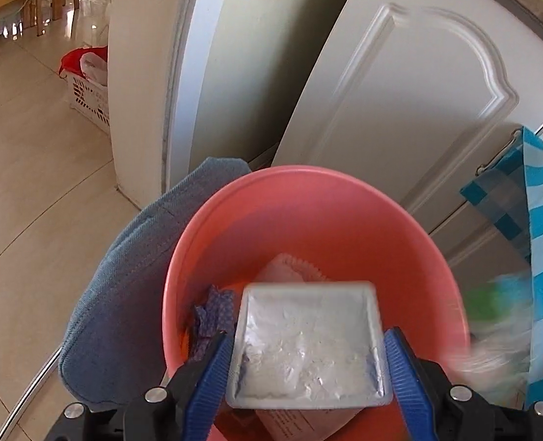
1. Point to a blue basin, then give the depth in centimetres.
I don't see a blue basin.
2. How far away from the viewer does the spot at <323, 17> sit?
56.3 cm
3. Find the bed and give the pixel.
I can't find the bed in this picture.
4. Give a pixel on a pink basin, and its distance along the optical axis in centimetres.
<314, 179>, 21.6 cm
